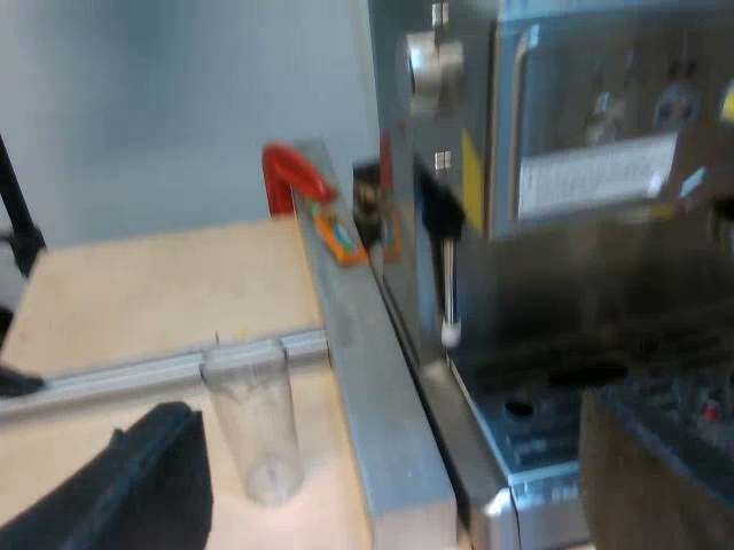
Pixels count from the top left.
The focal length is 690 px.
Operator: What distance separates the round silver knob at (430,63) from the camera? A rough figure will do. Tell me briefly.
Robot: The distance between the lens and the round silver knob at (430,63) is 13 inches.
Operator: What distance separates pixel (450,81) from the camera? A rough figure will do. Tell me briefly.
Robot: The distance between the lens and pixel (450,81) is 12 inches.
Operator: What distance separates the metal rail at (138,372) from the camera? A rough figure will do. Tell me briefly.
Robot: The distance between the lens and the metal rail at (138,372) is 21 inches.
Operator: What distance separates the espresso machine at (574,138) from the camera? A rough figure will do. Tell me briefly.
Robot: The distance between the lens and the espresso machine at (574,138) is 11 inches.
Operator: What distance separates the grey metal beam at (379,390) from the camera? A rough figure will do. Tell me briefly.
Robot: The distance between the lens and the grey metal beam at (379,390) is 19 inches.
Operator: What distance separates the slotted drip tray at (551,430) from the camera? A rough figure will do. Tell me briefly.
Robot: The distance between the lens and the slotted drip tray at (551,430) is 17 inches.
